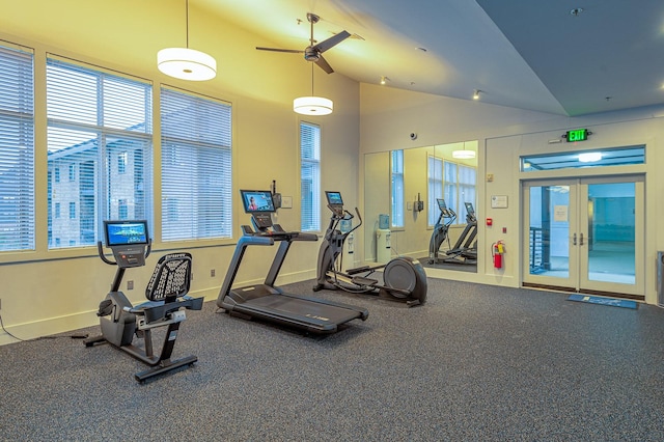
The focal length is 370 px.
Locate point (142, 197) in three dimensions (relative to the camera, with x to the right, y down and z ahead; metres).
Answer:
(-2.59, -0.32, 5.02)

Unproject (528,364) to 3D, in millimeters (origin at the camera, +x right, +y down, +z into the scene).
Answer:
(1755, 1283, 3271)

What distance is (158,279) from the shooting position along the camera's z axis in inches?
116

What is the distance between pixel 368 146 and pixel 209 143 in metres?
3.91

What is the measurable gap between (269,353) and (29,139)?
3526 millimetres

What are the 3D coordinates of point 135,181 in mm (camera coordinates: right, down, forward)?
(-2647, -538, 4934)

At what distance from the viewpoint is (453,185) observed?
9.52 meters

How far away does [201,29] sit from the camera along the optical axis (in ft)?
18.2

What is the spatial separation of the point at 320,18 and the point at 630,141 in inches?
193

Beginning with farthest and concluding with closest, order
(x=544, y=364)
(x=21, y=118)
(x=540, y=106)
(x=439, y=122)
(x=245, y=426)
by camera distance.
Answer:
1. (x=439, y=122)
2. (x=540, y=106)
3. (x=21, y=118)
4. (x=544, y=364)
5. (x=245, y=426)

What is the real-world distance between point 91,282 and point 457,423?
14.3ft

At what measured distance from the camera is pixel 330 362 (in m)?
3.35

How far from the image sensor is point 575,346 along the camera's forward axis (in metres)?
3.72

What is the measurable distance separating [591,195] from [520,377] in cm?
433

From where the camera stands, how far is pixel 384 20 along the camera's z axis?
4211 mm

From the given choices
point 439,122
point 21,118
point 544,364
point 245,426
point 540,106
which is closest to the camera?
point 245,426

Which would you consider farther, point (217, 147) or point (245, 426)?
point (217, 147)

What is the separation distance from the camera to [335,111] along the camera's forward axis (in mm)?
7938

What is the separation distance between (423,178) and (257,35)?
5.10 m

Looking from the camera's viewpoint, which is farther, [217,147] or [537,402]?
[217,147]

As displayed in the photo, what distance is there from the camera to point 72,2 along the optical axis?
4312 millimetres

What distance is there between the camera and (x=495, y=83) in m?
5.30

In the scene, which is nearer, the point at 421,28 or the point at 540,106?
the point at 421,28
